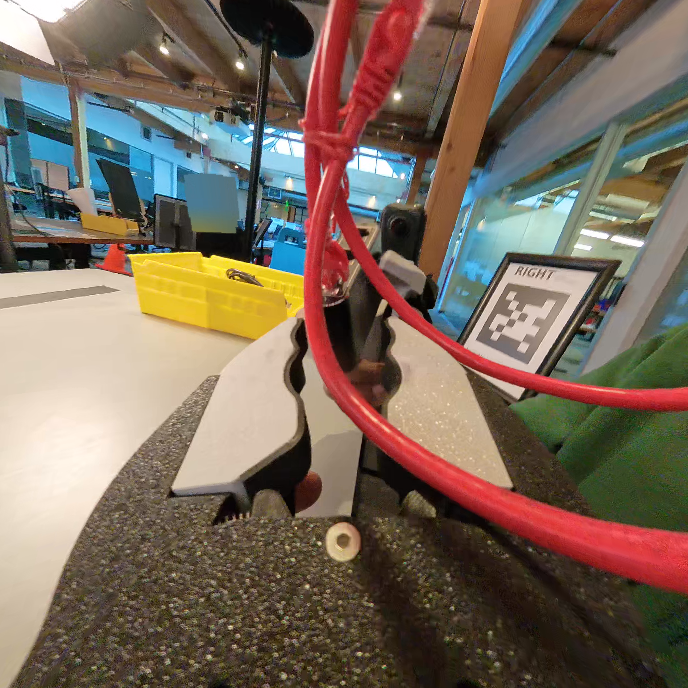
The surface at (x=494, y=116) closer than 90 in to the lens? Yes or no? no
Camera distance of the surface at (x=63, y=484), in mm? 211 mm
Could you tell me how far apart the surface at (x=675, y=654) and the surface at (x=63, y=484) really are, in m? 0.385 m
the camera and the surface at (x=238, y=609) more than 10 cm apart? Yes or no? no
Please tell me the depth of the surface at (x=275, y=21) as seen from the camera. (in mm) 1269 mm
